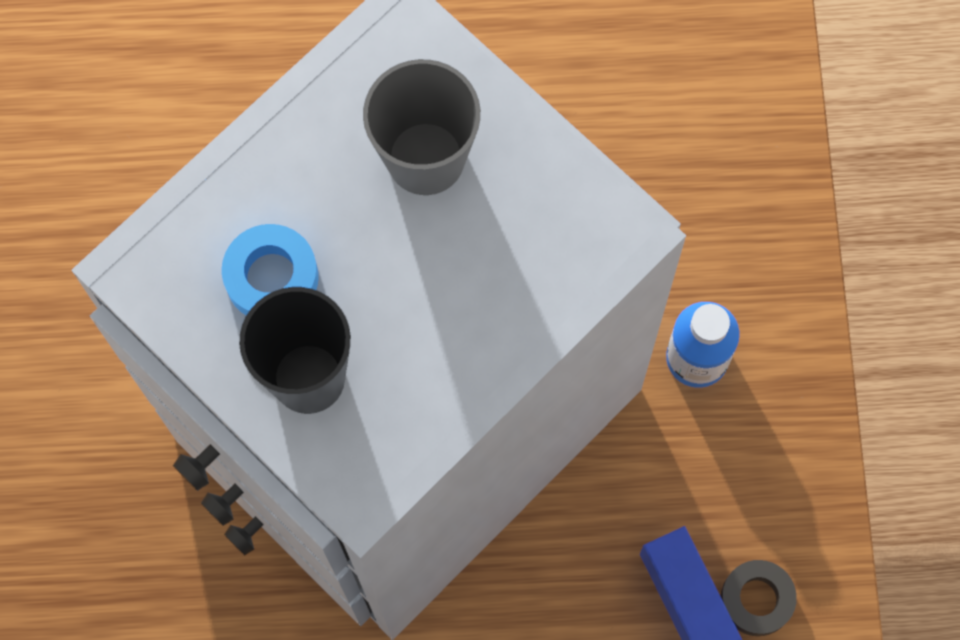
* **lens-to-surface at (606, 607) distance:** 167 cm
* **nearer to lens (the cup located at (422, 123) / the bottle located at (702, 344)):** The cup
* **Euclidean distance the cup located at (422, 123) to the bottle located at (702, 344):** 40 cm
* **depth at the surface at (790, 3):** 181 cm
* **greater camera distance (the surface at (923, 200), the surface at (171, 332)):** The surface at (923, 200)
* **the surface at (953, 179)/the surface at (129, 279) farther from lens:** The surface at (953, 179)
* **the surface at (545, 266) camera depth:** 131 cm
